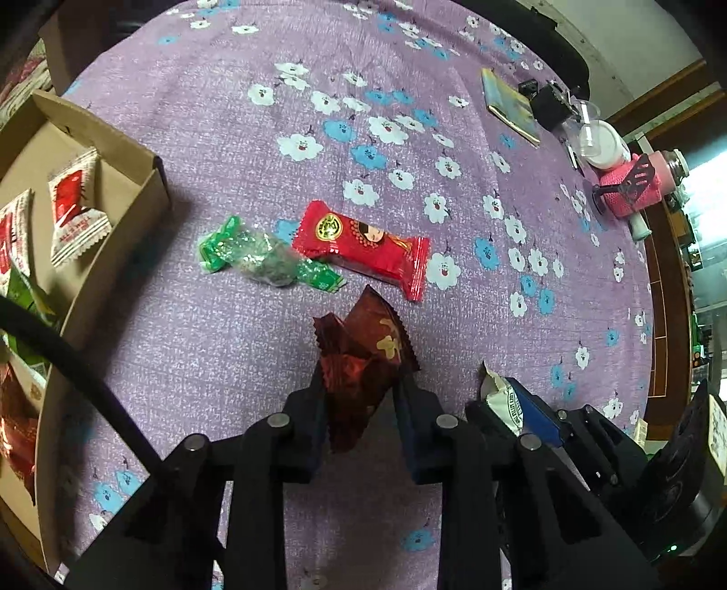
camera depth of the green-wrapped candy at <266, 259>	11.3 cm
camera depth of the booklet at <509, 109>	23.4 cm
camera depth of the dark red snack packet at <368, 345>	11.2 cm
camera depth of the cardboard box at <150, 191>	8.8 cm
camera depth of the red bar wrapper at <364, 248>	12.9 cm
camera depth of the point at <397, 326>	12.4 cm
